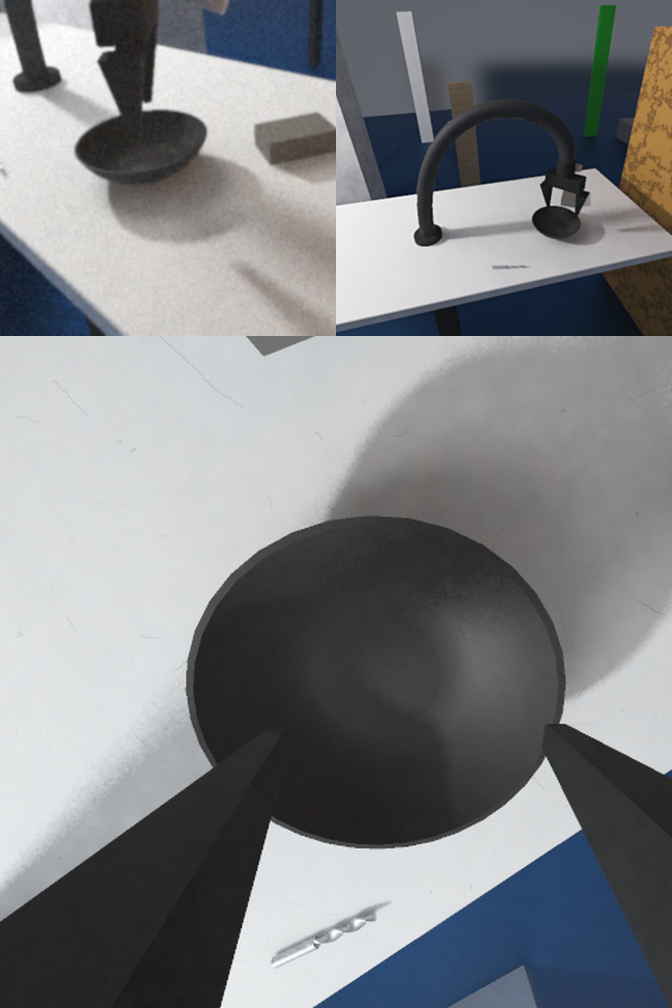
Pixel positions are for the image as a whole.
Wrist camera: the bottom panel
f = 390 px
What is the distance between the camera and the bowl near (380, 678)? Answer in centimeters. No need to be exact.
20 centimeters.
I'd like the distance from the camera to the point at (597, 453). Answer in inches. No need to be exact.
6 inches.
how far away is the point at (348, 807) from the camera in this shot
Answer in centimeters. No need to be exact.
21 centimeters.
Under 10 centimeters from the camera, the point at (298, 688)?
No.
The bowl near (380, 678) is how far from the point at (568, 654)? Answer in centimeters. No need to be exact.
10 centimeters.
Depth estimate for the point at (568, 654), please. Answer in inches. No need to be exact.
7 inches.
